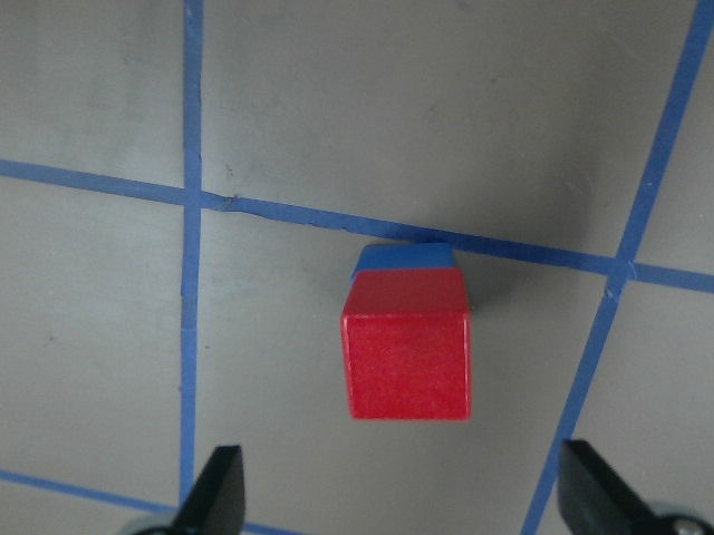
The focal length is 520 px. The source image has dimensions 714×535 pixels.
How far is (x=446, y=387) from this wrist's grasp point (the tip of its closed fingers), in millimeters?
50

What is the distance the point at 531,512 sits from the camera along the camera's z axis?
0.338 meters

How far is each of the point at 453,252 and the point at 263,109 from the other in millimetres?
125

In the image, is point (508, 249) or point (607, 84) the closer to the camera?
point (607, 84)

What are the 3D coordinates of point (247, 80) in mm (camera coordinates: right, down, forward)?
(-57, -95, 264)

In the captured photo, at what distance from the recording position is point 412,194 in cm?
27.4

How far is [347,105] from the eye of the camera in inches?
10.34

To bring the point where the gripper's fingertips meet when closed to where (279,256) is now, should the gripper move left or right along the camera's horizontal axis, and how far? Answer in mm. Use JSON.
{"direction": "left", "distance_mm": 57}

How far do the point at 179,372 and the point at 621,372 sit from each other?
268 mm

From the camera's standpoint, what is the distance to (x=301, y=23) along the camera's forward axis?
252mm

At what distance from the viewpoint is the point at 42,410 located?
358 millimetres

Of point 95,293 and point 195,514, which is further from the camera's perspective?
point 95,293

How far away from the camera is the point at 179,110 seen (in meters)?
0.274

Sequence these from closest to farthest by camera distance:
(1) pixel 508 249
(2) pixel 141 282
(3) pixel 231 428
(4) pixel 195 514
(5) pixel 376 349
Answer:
1. (4) pixel 195 514
2. (5) pixel 376 349
3. (1) pixel 508 249
4. (2) pixel 141 282
5. (3) pixel 231 428

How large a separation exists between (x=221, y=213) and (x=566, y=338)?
0.206 metres

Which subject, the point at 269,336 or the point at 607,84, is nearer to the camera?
the point at 607,84

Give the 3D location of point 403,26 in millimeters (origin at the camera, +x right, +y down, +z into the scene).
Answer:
(21, -115, 247)

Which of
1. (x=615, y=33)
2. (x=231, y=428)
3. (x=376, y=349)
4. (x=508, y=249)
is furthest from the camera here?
(x=231, y=428)

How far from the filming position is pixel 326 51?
255 mm

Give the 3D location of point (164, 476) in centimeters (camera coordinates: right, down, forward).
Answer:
(-13.7, 14.8, 36.6)

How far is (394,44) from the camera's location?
25.0cm

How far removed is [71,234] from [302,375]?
0.161 meters

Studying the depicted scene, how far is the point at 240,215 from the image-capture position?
0.953 ft

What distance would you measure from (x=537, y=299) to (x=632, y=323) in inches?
2.10

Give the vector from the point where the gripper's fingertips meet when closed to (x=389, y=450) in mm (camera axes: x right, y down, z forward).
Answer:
(8, 61, 174)

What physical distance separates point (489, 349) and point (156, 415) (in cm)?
22.2

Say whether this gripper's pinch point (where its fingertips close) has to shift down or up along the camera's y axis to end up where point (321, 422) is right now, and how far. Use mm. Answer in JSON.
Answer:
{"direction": "down", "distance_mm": 42}
